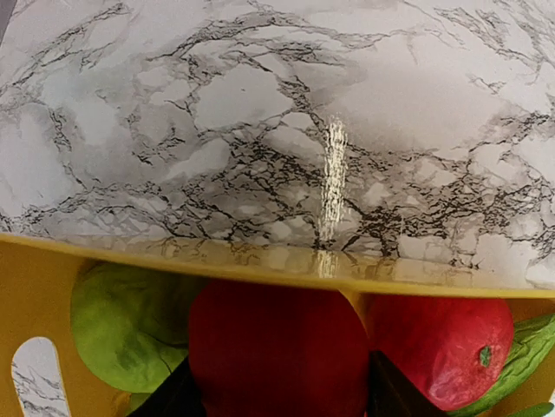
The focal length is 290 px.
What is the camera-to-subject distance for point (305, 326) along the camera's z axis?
0.268 feet

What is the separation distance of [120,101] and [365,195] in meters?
0.17

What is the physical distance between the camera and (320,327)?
0.271 feet

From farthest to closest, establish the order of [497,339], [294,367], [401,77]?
[401,77] > [497,339] > [294,367]

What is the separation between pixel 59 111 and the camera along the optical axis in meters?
0.17

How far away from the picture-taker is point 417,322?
0.11 metres

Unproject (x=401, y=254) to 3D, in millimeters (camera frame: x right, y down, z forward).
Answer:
(71, 24, 164)

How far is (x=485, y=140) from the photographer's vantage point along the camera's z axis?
159 mm

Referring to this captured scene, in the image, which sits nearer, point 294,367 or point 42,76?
point 294,367

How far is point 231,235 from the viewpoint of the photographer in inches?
6.53

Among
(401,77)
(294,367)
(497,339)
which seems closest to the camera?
(294,367)

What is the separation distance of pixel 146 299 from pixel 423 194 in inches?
6.22

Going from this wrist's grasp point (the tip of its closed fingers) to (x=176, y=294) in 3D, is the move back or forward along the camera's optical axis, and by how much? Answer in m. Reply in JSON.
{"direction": "forward", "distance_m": 0.027}

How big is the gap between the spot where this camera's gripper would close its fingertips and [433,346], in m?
0.06

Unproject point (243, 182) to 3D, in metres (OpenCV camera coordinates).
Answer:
(-0.022, -0.018, 0.164)

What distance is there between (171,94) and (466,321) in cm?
19.8

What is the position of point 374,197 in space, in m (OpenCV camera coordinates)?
(0.053, -0.010, 0.163)

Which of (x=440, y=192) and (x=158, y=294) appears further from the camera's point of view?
(x=440, y=192)

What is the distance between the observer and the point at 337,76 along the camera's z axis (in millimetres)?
161

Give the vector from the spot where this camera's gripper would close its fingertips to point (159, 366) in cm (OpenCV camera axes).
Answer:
(-5.3, 1.1, 1.3)

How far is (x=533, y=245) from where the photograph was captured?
0.527ft

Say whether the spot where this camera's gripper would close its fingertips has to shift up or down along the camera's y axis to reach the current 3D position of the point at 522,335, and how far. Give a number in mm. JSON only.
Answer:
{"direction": "down", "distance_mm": 18}

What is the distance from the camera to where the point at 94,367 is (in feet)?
0.32

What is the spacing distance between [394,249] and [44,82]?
287 millimetres

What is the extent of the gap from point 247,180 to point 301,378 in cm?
11.5

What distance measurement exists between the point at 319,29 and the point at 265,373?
18.5 cm
